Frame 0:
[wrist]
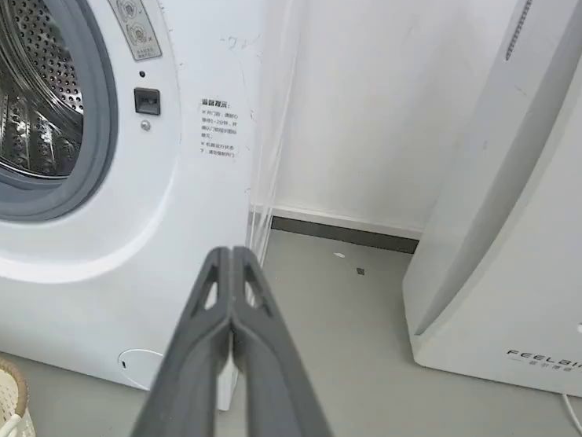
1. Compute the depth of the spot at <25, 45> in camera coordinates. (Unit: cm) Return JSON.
{"result_cm": 58.0}
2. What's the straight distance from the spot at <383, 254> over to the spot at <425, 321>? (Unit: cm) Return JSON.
{"result_cm": 29.9}
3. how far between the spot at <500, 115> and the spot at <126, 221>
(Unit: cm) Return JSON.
{"result_cm": 49.4}
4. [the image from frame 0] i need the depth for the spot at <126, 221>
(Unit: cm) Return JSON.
{"result_cm": 40.1}
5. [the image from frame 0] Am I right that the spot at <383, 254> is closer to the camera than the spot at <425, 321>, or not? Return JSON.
{"result": false}
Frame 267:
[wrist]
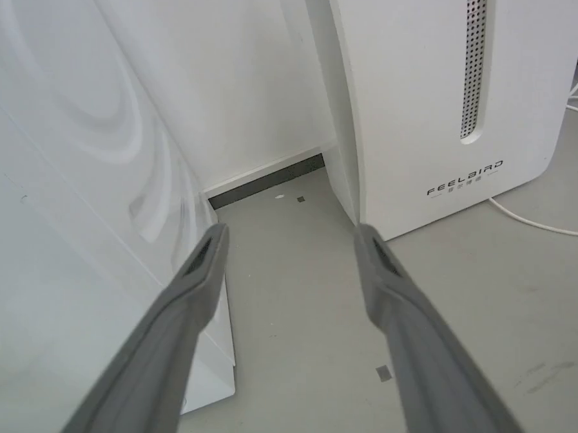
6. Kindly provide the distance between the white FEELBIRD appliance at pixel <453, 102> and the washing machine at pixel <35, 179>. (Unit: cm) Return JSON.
{"result_cm": 49.3}
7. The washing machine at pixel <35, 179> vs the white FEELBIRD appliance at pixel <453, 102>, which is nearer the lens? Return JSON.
{"result": "washing machine"}
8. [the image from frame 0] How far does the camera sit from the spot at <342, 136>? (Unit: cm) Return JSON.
{"result_cm": 85.9}
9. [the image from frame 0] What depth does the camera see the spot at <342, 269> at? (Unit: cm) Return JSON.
{"result_cm": 92.8}
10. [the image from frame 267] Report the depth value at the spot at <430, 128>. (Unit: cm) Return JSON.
{"result_cm": 46.5}
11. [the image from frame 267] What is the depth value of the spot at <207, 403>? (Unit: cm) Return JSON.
{"result_cm": 47.3}
